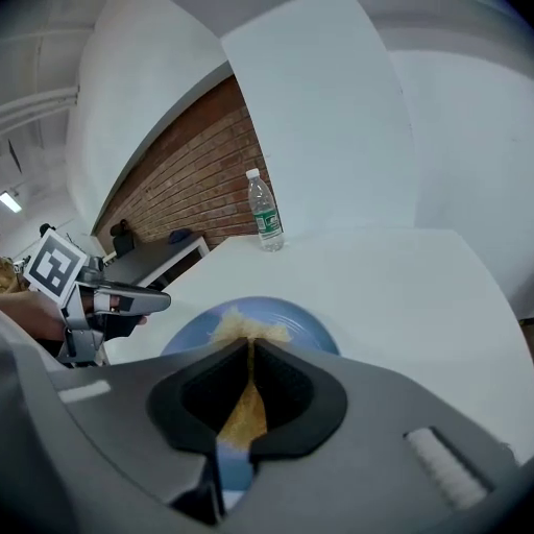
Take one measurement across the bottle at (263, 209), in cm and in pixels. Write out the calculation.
Physical size ~ 22.5 cm
Edge pixels: (252, 169), (275, 250)
Size in pixels = sqrt((275 - 252)**2 + (250 - 169)**2) = 84 px
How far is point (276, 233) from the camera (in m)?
0.42
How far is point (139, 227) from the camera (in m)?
1.51
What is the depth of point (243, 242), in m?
0.59
